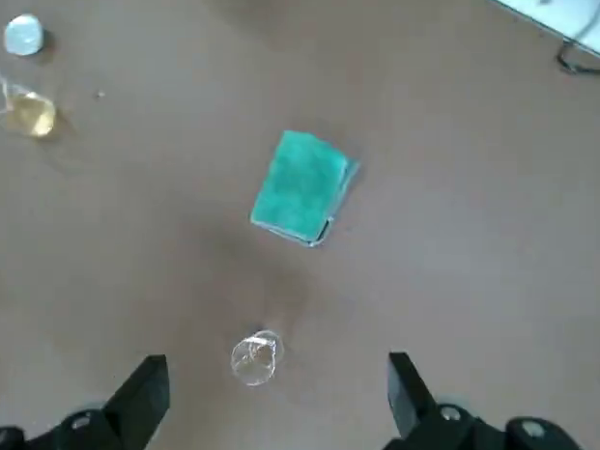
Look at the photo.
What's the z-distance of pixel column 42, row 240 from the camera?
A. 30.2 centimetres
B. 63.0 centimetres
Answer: B
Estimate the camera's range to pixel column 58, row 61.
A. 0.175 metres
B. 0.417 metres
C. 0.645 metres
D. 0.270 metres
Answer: C
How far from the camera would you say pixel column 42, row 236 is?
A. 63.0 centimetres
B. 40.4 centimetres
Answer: A
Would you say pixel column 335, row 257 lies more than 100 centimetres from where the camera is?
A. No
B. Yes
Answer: A
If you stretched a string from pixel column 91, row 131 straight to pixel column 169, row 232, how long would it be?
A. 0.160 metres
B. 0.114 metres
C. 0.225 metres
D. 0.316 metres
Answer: C
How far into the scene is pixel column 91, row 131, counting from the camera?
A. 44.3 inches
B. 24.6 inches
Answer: B
